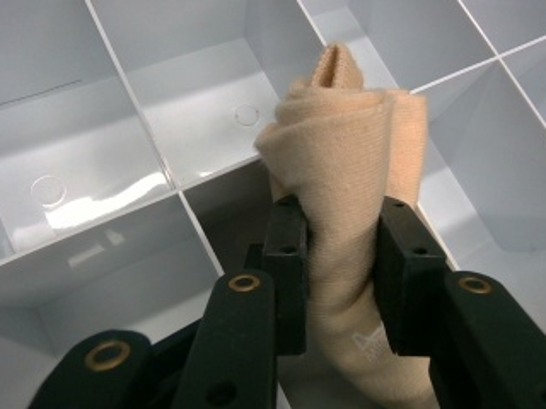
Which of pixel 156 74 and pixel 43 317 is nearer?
pixel 43 317

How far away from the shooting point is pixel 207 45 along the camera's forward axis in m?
0.176

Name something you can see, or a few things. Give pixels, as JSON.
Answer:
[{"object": "rolled tan knitted cloth", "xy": [345, 171]}]

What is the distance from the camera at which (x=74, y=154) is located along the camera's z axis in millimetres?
156

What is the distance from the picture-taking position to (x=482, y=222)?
0.170m

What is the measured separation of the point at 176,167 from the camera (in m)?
0.160

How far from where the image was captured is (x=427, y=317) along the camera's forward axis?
7.1 cm

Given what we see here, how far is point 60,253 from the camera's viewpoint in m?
0.101

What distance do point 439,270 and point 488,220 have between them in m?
0.121

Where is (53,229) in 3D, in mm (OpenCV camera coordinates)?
(-83, 9, 147)

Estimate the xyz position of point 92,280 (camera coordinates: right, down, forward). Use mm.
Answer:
(-65, 28, 140)

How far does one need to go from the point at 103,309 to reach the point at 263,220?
6.8 cm

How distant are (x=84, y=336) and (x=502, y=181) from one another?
0.575ft

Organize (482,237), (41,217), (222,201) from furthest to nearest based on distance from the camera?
1. (482,237)
2. (41,217)
3. (222,201)

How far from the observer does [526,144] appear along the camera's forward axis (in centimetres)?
13.3

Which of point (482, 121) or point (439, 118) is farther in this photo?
point (439, 118)

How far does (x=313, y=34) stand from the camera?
123 millimetres

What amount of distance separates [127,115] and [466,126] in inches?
5.80
